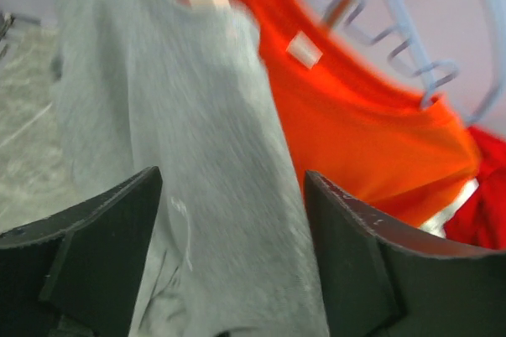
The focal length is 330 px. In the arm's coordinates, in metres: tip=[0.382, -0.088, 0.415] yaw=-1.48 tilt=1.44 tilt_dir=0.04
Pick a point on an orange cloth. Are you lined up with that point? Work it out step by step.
Orange cloth: at (360, 131)
Spot straight below the gripper: (149, 284)
Error right in the picture: about 0.127 m
Error up in the picture: about 0.087 m
Picture right, in the arm's axes = (cos(yaw), sin(yaw)) = (cos(-1.48), sin(-1.48)) = (0.091, -0.996)
Picture up, in the arm's axes = (-sin(yaw), cos(yaw)) = (0.996, 0.091)
Move = error right * picture right + error up * picture up = 0.127 * (0.091, -0.996) + 0.087 * (0.996, 0.091) = (0.098, -0.119) m
Target = tip + move = (0.382, -0.088) + (0.098, -0.119) = (0.480, -0.207) m
Distance to move = sqrt(0.098^2 + (-0.119)^2) = 0.154 m
Lined up (within 0.02 m)? 0.154 >= 0.02, so no
